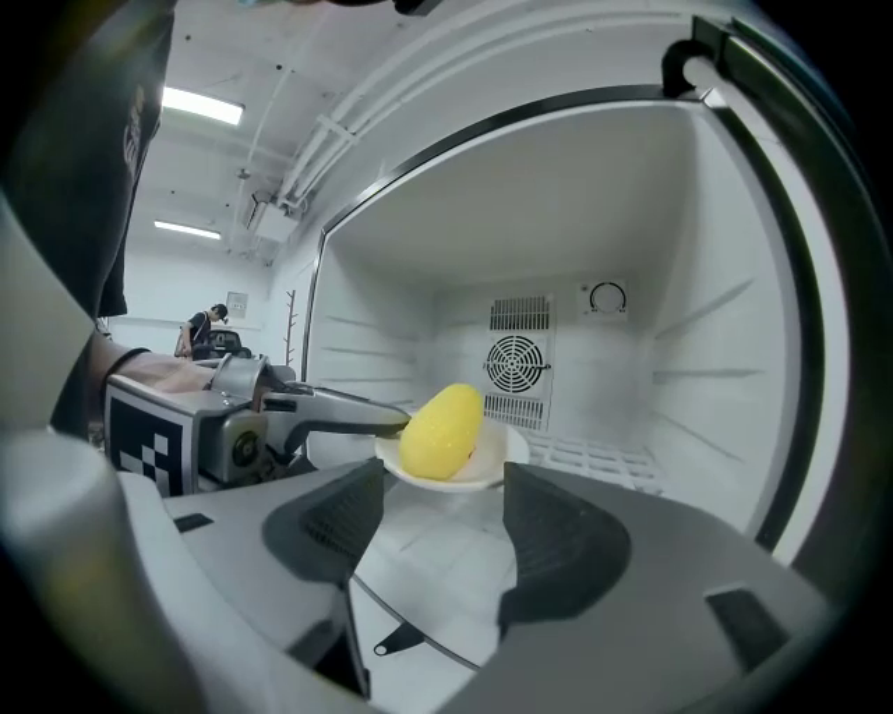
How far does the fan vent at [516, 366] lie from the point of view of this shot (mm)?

284 millimetres.

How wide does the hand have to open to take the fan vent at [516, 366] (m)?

0.079 metres.

